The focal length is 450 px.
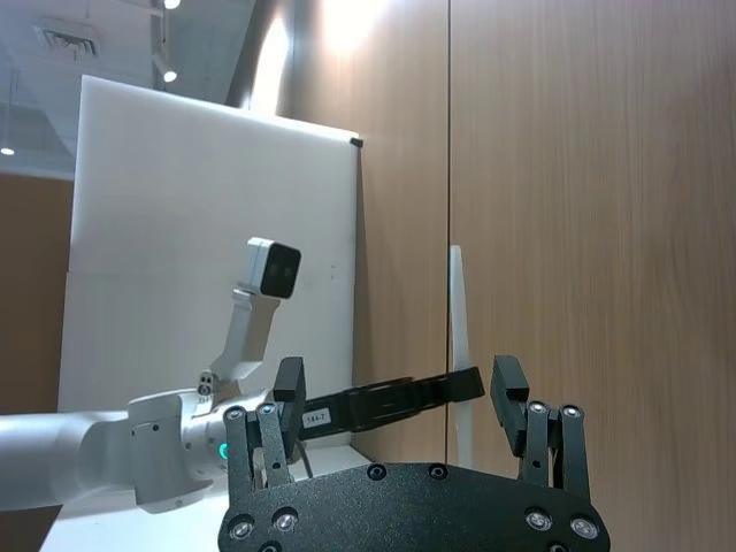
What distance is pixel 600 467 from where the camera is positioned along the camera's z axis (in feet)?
1.02

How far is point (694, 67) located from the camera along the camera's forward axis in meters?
0.27

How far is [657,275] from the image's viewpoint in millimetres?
281

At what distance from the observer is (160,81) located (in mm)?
2788

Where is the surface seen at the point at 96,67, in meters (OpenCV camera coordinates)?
(-1.589, -1.218, 2.608)

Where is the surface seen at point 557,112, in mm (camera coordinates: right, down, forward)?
(151, -132, 360)

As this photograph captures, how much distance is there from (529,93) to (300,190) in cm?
37.8

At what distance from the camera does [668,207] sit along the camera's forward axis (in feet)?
0.91

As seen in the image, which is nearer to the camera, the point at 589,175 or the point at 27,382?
the point at 589,175

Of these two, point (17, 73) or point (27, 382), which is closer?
point (27, 382)

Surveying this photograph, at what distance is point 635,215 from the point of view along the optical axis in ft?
0.97

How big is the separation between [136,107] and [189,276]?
0.23 meters

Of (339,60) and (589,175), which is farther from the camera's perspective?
(339,60)

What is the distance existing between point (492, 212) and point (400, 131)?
230 millimetres

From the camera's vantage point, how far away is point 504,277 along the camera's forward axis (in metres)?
0.41

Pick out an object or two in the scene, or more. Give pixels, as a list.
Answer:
- straw [459, 334]

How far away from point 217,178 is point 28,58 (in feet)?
8.87

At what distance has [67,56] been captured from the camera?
8.271ft
